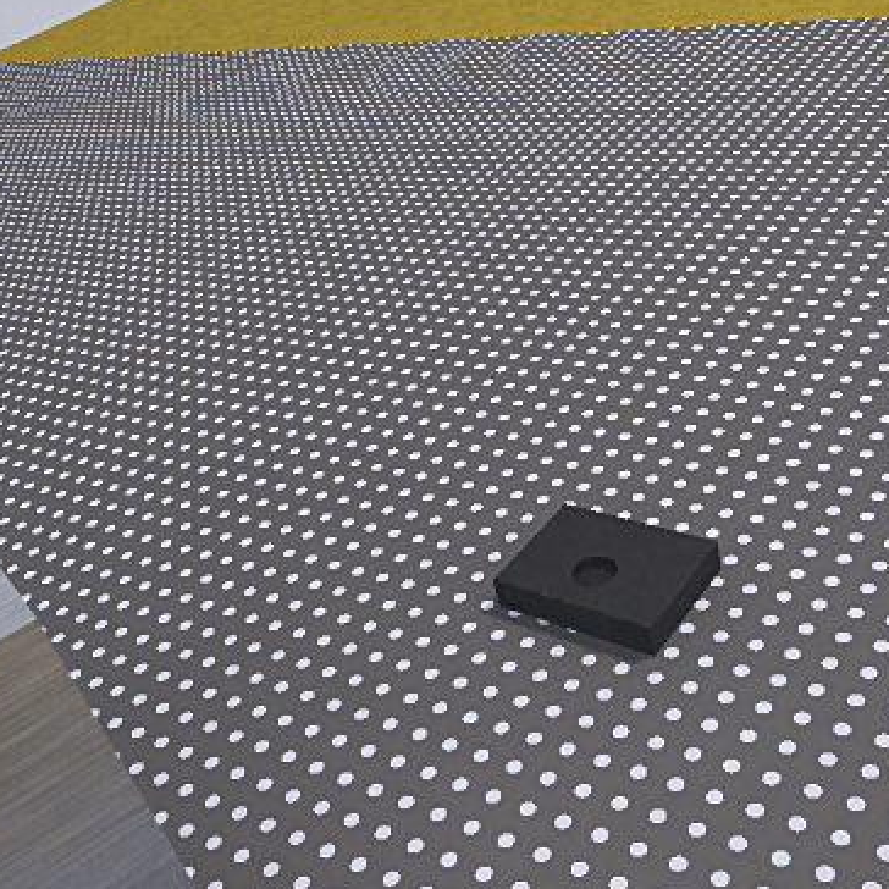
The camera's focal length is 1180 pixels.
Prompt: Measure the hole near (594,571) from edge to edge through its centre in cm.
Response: 1.6

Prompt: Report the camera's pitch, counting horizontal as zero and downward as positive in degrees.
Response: 32

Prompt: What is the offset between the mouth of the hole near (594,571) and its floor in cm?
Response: 0.4

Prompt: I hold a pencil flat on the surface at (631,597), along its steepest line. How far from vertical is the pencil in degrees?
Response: 90

